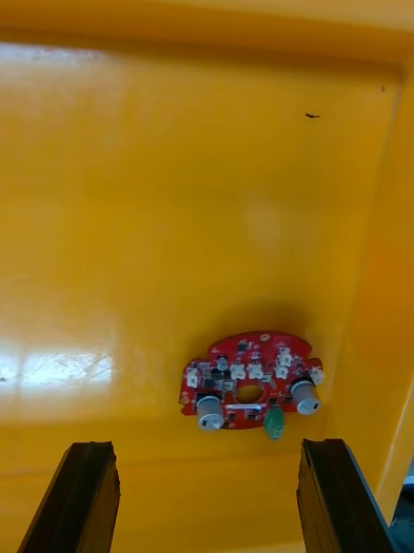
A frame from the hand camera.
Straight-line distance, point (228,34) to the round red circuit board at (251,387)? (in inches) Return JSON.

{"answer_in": 8.0}

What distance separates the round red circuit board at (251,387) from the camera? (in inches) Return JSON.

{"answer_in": 10.8}

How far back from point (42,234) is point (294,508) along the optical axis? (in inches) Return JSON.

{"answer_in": 2.4}

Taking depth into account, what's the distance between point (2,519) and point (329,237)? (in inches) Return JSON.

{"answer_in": 10.4}

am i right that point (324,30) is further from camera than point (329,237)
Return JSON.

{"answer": false}

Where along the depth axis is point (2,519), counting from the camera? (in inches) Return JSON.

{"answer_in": 10.3}

